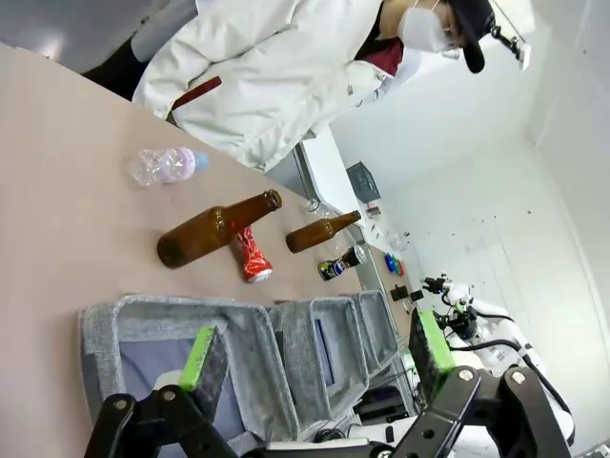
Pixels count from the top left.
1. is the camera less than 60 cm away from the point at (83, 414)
Yes.
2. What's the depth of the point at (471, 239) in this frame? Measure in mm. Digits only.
3384
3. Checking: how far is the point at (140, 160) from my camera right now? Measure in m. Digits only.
0.481
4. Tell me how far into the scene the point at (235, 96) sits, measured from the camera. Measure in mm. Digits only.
740
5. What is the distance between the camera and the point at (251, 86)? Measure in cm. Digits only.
73.0
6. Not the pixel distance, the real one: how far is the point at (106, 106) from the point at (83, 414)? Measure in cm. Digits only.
43.4
